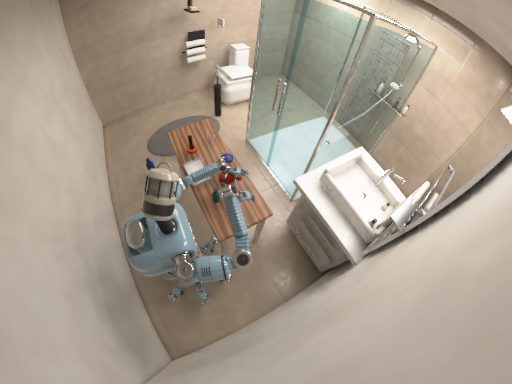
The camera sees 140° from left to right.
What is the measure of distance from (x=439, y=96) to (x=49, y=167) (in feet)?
12.891

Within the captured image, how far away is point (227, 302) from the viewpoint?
72.68 inches

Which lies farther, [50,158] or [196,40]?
[196,40]

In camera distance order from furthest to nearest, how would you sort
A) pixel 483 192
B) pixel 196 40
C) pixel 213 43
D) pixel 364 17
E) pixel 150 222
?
1. pixel 213 43
2. pixel 196 40
3. pixel 364 17
4. pixel 150 222
5. pixel 483 192

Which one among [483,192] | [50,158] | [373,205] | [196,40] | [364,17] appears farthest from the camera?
[196,40]

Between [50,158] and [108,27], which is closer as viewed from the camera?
[50,158]

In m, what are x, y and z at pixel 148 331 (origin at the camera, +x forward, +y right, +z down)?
(1.433, -0.977, 1.267)

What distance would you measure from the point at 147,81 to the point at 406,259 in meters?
3.804

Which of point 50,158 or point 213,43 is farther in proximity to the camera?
point 213,43

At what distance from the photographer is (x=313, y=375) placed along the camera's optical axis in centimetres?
33.9

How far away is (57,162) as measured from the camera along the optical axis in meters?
1.098

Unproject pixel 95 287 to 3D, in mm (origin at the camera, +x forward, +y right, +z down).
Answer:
(1037, -1103, 656)

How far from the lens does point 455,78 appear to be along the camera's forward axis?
1.378m

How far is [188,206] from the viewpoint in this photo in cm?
233.2

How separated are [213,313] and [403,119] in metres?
3.373

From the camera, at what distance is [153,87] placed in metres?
2.937

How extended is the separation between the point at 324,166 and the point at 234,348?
1.572 metres

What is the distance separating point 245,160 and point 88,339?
2538mm

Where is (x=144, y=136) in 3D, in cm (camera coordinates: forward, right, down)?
(282.6, -170.9, -85.1)

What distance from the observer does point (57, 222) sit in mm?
898

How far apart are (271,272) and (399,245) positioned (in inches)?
54.96

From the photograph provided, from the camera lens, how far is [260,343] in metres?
0.878

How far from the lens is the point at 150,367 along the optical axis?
1.039 meters
